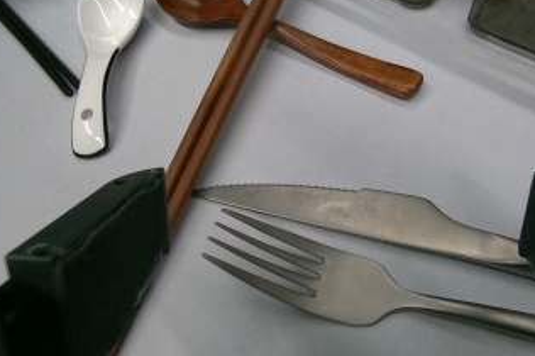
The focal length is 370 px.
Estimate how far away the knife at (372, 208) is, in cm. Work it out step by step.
True span ≈ 1.9 cm
Endpoints: (366, 237), (377, 190)
Span in pixels = sqrt((377 - 366)^2 + (237 - 190)^2) = 48 px
Distance = focal length * true span / span in pixels = 370 * 1.9 / 48 = 14.6 cm
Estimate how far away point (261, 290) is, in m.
0.127
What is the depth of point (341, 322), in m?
0.118
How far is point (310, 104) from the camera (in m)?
0.177
